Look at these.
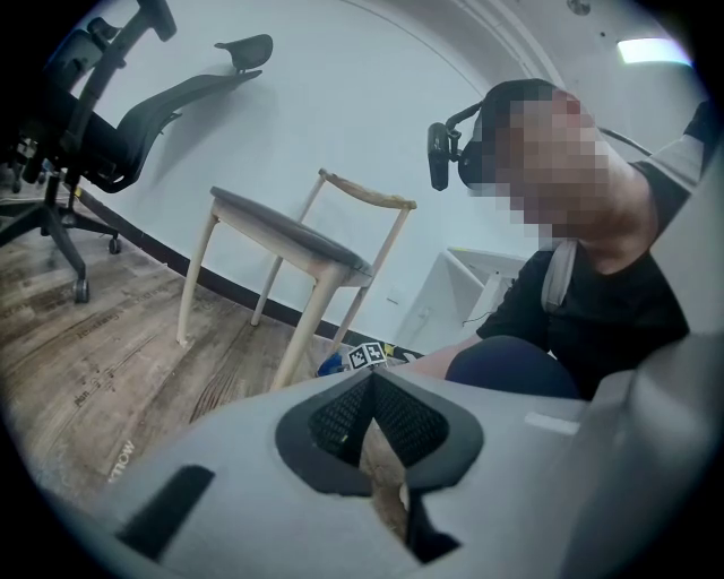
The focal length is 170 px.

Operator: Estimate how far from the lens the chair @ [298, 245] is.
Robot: About 0.226 m from the camera.
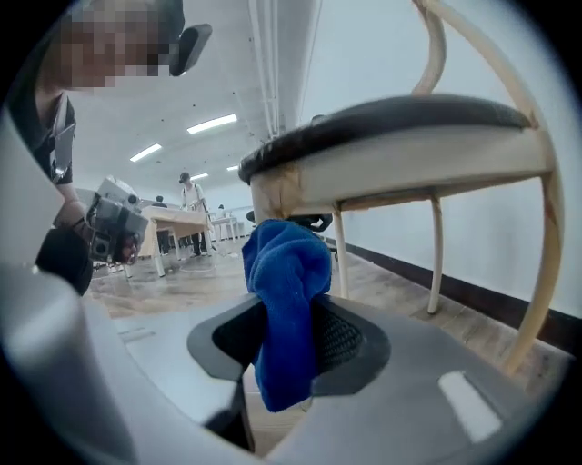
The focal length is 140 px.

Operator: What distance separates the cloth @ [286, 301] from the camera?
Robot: It's about 0.086 m away.
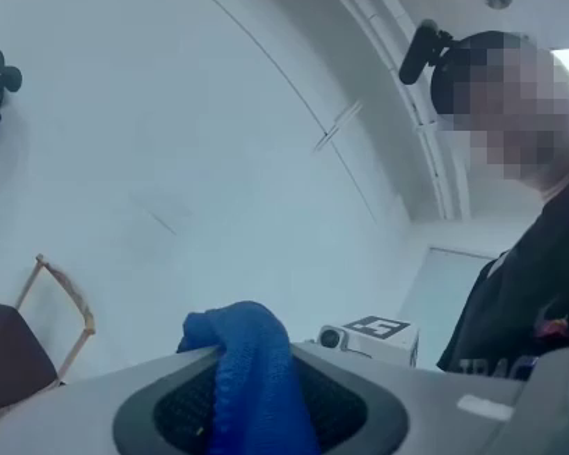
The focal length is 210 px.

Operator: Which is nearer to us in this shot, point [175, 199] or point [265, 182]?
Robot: Point [175, 199] is the nearer one.
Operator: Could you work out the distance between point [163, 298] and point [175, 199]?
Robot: About 0.474 m.
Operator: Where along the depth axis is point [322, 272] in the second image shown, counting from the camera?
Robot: It's 0.098 m away.
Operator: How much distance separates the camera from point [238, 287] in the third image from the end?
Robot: Roughly 0.676 m.
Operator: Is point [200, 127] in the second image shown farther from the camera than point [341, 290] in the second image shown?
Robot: yes
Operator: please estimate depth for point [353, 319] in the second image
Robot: Approximately 0.064 m.
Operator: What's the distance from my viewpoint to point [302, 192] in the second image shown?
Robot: I'd say 0.110 m.
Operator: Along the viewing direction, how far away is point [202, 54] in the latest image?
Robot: 0.859 m or so.
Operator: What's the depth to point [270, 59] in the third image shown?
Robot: It's about 1.071 m away.
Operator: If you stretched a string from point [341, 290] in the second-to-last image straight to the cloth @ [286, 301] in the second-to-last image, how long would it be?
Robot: About 0.441 m apart.
